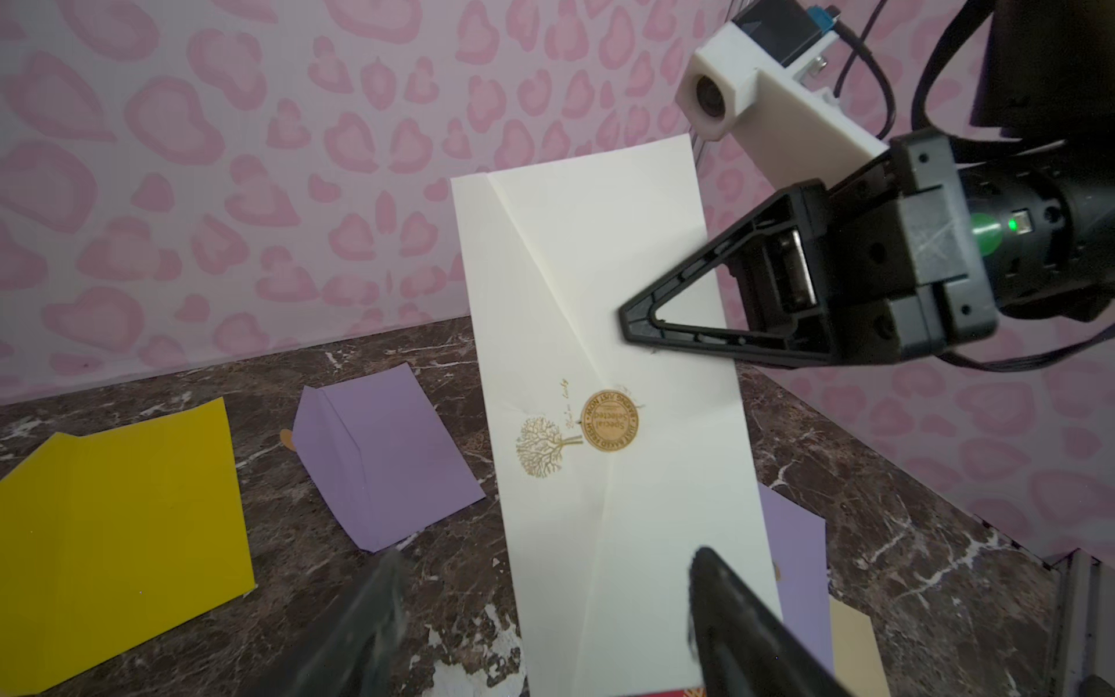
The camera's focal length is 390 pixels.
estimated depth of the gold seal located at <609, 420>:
16.8 cm
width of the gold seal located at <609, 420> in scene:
2.5 cm
